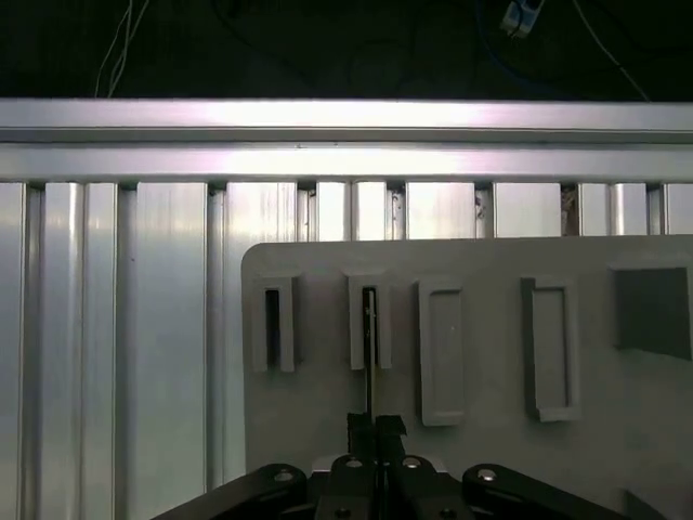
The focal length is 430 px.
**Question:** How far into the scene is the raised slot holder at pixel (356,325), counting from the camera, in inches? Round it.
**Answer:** 7 inches

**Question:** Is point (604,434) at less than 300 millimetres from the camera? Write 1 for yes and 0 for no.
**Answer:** 1

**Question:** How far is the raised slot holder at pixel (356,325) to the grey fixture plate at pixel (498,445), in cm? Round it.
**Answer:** 8 centimetres

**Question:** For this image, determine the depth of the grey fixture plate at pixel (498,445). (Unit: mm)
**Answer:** 181 millimetres

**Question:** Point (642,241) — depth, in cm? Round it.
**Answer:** 19 centimetres

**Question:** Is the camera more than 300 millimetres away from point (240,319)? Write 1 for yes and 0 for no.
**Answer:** 0

